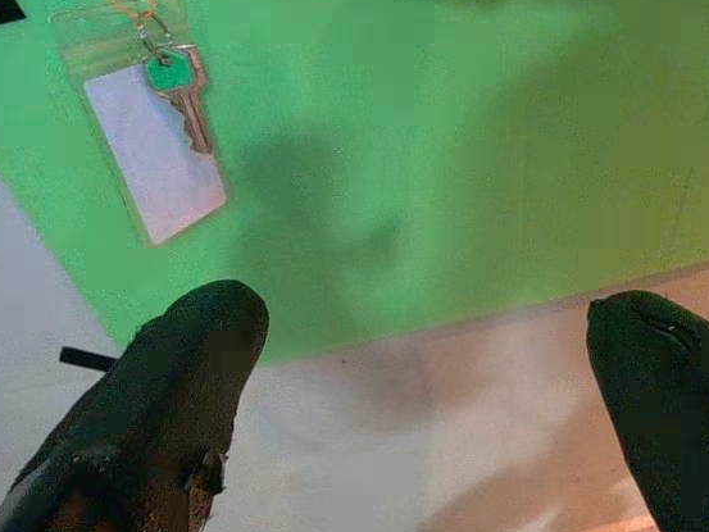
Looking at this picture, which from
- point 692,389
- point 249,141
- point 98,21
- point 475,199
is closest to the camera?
point 692,389

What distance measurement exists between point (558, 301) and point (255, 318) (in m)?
0.353

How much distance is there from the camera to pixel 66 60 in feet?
0.789

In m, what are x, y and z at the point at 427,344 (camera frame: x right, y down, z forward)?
(0.058, 0.062, 0.407)

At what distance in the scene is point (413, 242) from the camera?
33.9 centimetres

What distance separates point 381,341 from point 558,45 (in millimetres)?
233

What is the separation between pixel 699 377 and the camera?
6.8cm

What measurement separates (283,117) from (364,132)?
0.045 meters

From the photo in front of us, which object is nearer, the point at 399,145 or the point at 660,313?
the point at 660,313

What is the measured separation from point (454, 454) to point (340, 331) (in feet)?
0.767

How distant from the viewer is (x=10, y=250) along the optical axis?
0.298 m

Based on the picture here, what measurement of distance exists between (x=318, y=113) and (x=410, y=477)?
409 millimetres

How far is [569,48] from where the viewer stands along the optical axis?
0.273 metres

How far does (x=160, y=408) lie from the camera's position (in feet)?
0.212

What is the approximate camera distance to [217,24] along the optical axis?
0.795ft

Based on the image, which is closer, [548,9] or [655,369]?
[655,369]

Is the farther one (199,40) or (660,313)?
(199,40)

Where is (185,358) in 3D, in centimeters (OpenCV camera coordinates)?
(-2.3, 1.3, 7.1)

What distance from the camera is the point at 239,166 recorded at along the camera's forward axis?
0.286m

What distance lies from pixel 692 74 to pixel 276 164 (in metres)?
0.251

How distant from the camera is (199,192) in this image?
263 mm

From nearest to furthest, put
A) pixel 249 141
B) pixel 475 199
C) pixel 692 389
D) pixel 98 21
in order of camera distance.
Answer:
1. pixel 692 389
2. pixel 98 21
3. pixel 249 141
4. pixel 475 199

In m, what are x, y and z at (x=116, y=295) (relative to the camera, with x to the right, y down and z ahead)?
(-0.147, 0.018, 0.326)
